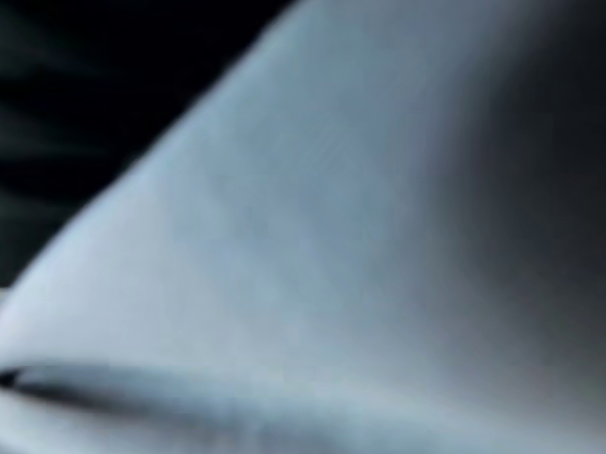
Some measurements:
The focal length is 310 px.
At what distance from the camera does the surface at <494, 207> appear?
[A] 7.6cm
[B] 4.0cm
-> B
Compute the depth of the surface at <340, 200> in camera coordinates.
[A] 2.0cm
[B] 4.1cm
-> B
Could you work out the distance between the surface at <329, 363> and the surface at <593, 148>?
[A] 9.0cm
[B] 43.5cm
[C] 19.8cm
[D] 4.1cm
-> D
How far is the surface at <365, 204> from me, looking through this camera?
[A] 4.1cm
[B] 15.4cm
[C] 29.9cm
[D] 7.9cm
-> A
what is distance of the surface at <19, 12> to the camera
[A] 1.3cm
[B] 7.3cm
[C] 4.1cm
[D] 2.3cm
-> C
